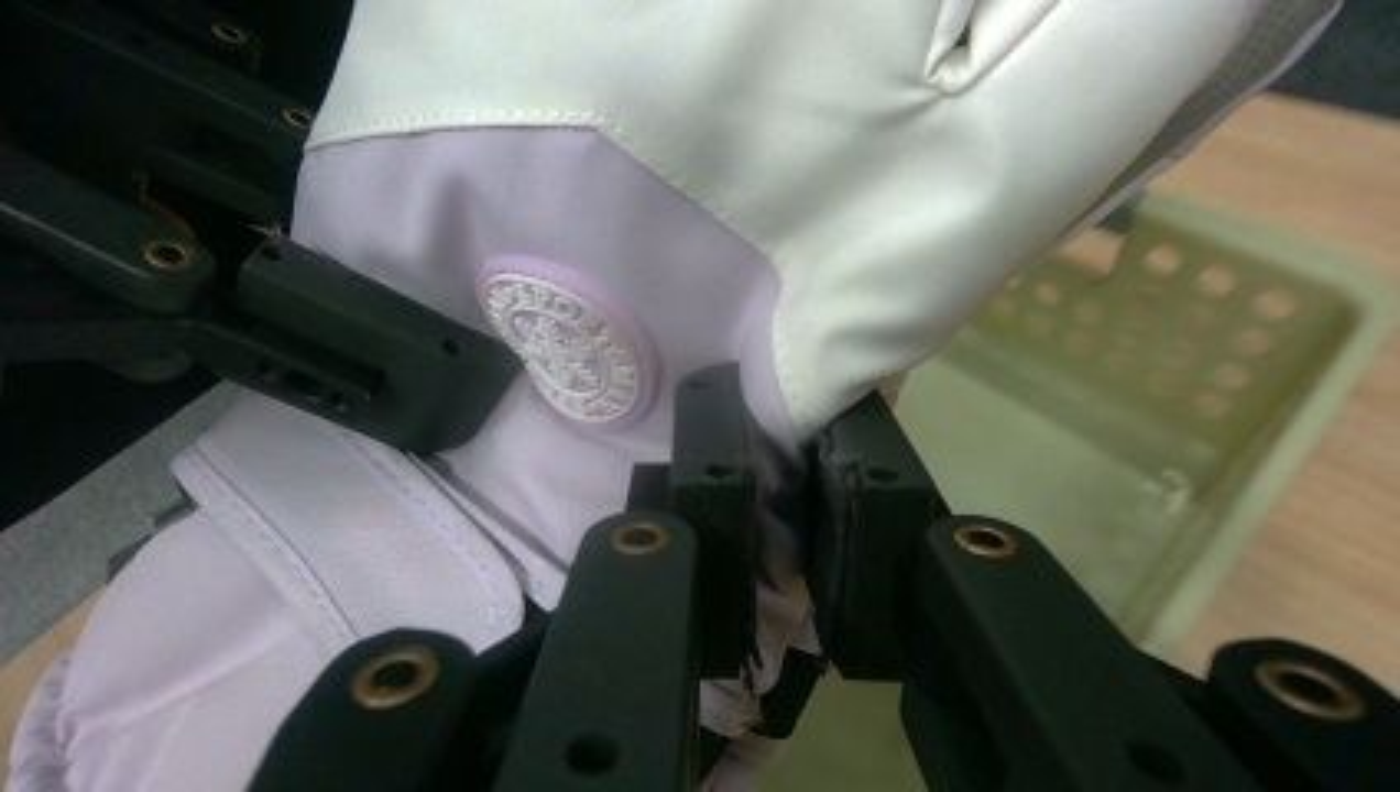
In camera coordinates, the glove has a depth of 8.6 cm.
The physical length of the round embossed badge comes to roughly 2.7 cm.
